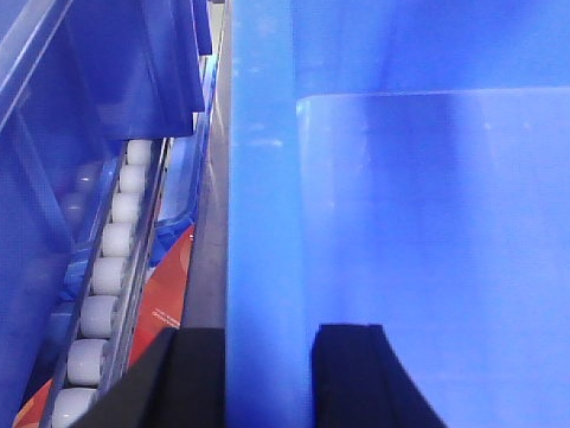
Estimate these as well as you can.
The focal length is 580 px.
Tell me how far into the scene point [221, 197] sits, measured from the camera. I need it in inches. 14.5 inches
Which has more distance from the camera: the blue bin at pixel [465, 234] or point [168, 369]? the blue bin at pixel [465, 234]
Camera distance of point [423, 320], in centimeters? 27.5 centimeters
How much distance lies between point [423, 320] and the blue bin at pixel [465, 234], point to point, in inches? 1.9 inches
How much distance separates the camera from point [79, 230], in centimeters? 44.2 centimeters
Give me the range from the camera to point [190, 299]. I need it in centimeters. 33.6 centimeters
